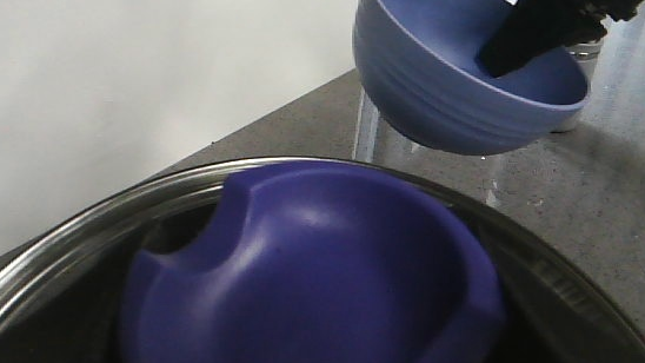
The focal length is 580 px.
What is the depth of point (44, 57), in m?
0.44
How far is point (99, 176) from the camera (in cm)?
52.7
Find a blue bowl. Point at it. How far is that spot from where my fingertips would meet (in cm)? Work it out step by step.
Where the fingertips would meet: pixel (309, 263), depth ~ 11.6 cm
Blue bowl: pixel (424, 21), depth ~ 39.9 cm
Ahead = object depth - fingertip depth = 39.9 - 11.6 = 28.3 cm
Right of the fingertips ~ 7.8 cm
Down from the fingertips ~ -8.6 cm
Total distance = sqrt(ahead**2 + right**2 + down**2) = sqrt(28.3**2 + 7.8**2 + (-8.6)**2) = 30.6 cm
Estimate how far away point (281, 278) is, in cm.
9.4
